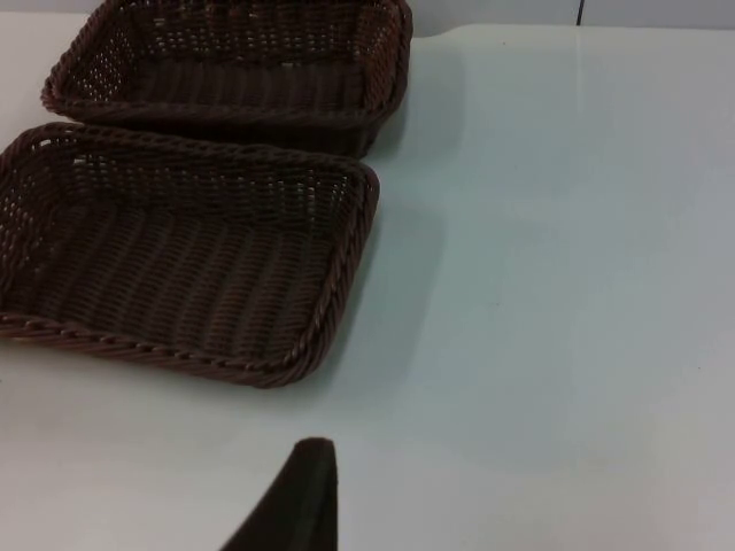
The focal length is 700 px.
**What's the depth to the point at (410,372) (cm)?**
That's 45.6 centimetres.

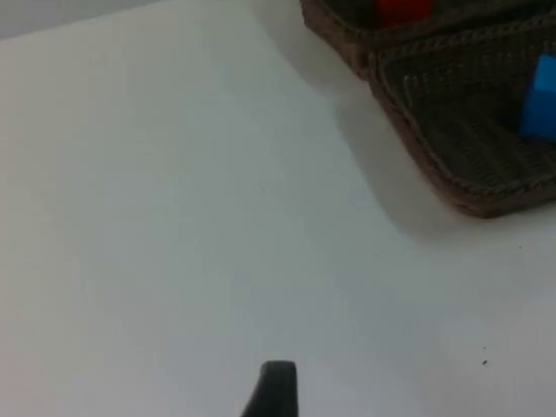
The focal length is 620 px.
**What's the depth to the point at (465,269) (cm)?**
That's 47.7 centimetres.

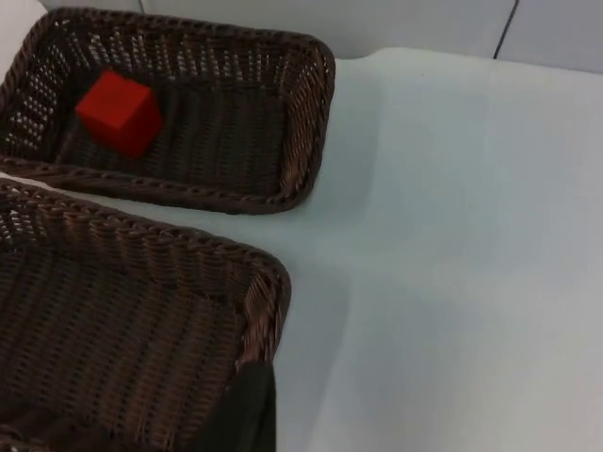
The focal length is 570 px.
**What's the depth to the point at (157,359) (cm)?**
That's 46.3 centimetres.

